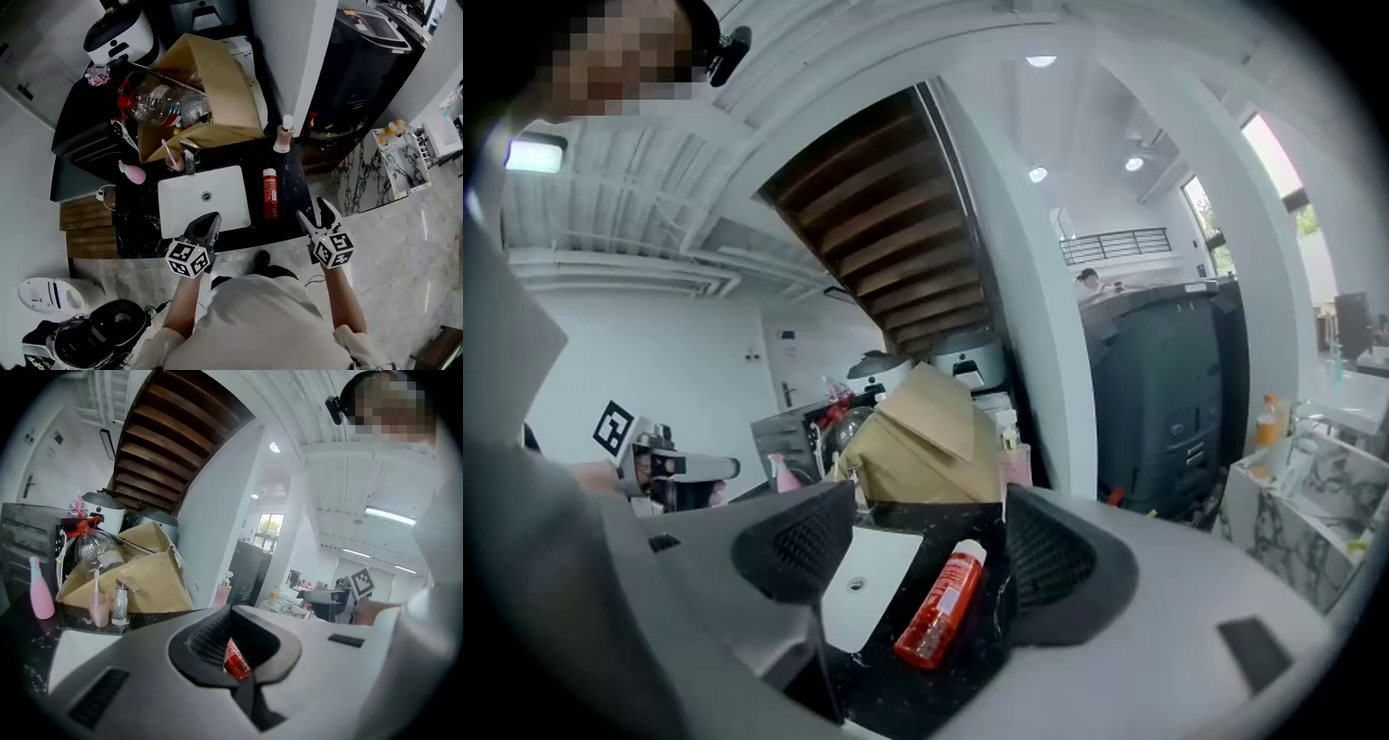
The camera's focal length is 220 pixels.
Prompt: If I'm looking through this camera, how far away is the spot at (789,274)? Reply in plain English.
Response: The distance from the camera to the spot at (789,274) is 7.1 ft.

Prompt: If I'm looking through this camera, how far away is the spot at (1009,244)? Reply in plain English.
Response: The distance from the camera to the spot at (1009,244) is 3.0 ft.

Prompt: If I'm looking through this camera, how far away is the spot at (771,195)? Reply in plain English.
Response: The distance from the camera to the spot at (771,195) is 3.8 ft.

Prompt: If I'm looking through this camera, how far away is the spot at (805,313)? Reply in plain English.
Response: The distance from the camera to the spot at (805,313) is 9.5 ft.

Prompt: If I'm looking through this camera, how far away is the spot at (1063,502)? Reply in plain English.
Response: The distance from the camera to the spot at (1063,502) is 0.2 ft.

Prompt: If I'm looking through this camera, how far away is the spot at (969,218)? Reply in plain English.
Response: The distance from the camera to the spot at (969,218) is 5.0 ft.

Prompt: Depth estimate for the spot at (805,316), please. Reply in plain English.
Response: The picture puts the spot at (805,316) at a depth of 9.5 ft.

